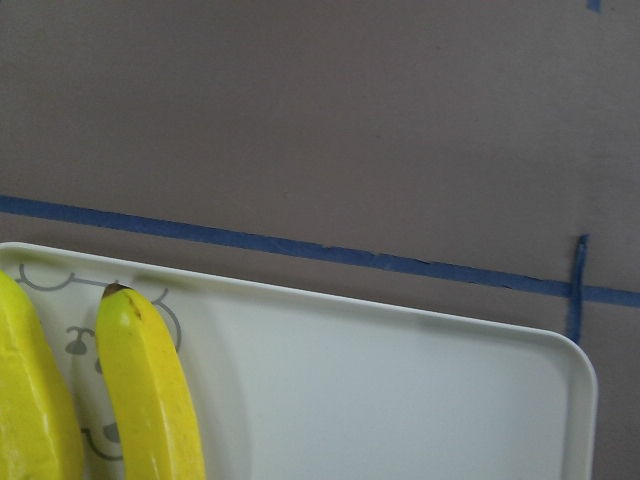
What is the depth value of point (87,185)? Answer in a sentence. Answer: The scene depth at point (87,185) is 11.4in.
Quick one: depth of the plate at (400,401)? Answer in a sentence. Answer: The photo places the plate at (400,401) at a depth of 11.0in.
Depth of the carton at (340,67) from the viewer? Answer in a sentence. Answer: This image doesn't seem to have a carton in it.
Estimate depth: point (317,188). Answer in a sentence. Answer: Looking through the camera, point (317,188) is about 11.6in away.
